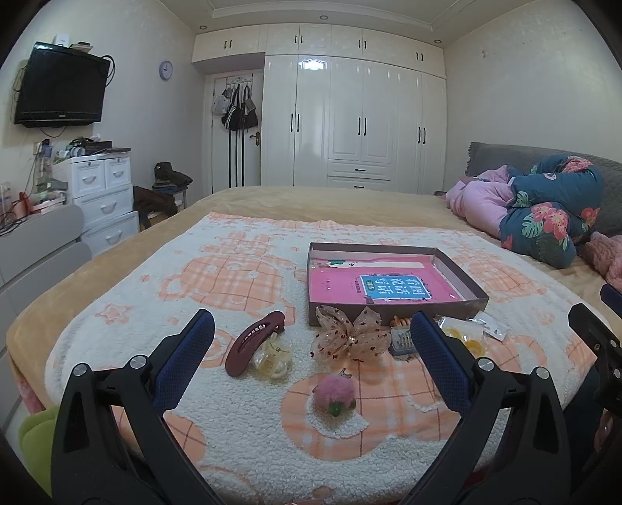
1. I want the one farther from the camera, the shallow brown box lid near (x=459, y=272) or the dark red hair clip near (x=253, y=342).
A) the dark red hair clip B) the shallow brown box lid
B)
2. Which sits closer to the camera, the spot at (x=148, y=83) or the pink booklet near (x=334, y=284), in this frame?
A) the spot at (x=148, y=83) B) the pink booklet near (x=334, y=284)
B)
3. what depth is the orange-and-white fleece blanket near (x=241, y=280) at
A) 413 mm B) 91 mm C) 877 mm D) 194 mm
A)
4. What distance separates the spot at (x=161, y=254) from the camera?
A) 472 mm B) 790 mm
A)
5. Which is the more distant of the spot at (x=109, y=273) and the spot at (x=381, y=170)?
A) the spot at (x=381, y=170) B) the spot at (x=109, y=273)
A)
